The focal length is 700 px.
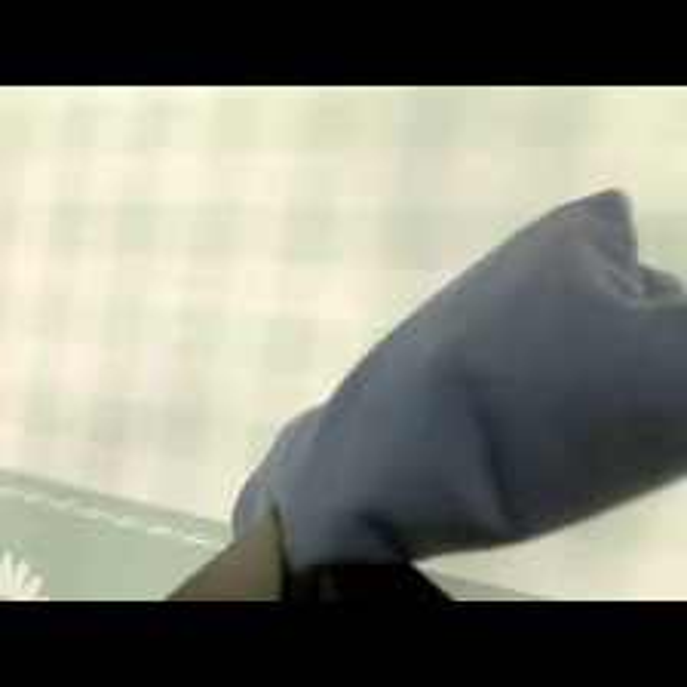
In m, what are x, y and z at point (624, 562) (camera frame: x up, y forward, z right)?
(-0.108, 0.419, 0.194)

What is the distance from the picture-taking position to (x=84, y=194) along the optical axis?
60.8cm

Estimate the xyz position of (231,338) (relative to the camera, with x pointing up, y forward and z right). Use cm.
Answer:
(3.3, 53.9, -5.1)

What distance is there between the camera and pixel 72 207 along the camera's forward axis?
614 millimetres

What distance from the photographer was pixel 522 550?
1.459ft

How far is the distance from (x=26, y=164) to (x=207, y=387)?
11.14 inches

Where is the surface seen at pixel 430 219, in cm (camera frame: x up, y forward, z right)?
(10.8, 46.9, 8.8)

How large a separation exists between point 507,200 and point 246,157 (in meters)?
0.200

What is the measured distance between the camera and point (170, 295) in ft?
1.857

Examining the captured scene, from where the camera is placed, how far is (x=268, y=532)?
16.7cm

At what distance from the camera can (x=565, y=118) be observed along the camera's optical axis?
0.431 meters

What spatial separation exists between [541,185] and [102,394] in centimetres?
37.9

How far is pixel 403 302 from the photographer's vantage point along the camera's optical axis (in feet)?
1.565

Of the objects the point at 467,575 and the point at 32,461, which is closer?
the point at 467,575

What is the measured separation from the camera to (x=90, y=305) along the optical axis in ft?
1.980

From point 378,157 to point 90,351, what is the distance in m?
0.292

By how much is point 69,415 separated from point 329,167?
30.9 cm

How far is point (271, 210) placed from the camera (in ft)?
1.719

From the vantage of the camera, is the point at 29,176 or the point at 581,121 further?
the point at 29,176

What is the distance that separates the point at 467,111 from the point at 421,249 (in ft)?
0.302

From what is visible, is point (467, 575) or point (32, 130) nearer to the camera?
point (467, 575)
